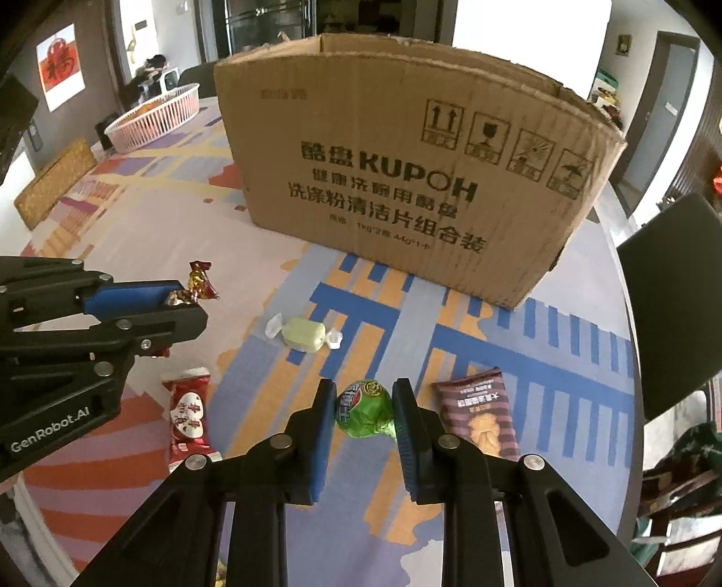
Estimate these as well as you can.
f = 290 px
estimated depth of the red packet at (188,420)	5.0 in.
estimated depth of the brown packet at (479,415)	5.6 in.
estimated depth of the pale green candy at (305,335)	6.7 in.
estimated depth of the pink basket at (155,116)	15.4 in.
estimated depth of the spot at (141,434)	5.2 in.
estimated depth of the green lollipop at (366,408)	4.0 in.
